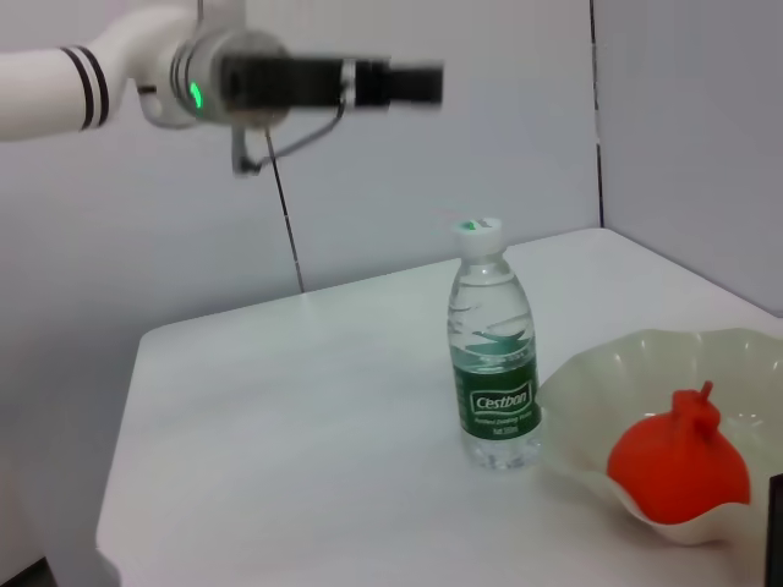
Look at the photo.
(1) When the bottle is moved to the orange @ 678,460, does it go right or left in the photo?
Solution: right
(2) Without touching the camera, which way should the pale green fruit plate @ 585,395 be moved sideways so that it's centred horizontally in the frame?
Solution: left
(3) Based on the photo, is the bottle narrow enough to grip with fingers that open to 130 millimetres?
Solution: Yes.
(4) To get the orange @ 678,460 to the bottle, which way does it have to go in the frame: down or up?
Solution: up
